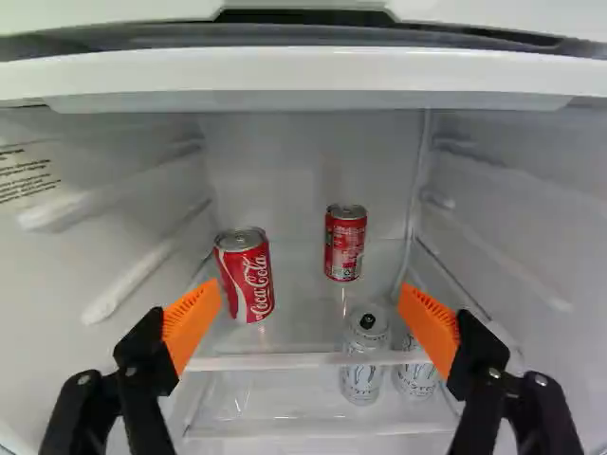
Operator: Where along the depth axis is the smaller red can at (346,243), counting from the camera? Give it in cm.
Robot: Its depth is about 30.1 cm.
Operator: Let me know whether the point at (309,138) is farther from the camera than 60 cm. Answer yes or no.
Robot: No
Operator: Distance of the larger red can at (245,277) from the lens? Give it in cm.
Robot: It's roughly 23.9 cm from the lens.
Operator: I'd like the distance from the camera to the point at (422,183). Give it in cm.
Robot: The depth is 40.6 cm.
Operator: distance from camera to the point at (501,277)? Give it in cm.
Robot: I'd say 25.3 cm.
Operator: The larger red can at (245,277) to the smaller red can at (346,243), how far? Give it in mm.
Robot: It comes to 136 mm.
